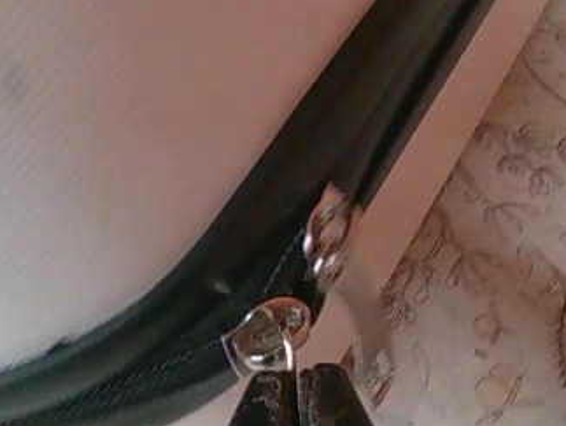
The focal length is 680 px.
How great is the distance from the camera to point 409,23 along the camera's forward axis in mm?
110

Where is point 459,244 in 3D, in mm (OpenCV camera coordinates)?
(57, 10, 222)

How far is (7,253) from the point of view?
0.267 ft

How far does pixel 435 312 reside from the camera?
0.694 feet

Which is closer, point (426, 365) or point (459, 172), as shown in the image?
point (426, 365)

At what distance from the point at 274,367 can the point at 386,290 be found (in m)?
0.127

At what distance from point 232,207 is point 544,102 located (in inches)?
7.28

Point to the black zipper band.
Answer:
(454, 9)

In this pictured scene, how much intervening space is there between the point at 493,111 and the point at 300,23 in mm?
169

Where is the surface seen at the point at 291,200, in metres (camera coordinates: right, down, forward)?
(0.001, -0.002, 0.102)

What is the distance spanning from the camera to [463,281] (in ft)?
0.706

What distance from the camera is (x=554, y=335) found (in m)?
0.201

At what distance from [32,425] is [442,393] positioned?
0.427 ft

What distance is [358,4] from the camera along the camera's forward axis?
4.13 inches

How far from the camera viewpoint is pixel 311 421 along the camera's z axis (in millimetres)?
76

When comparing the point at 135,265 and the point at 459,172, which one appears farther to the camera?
the point at 459,172

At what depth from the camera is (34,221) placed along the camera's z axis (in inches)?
3.17

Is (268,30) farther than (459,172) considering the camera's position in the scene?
No
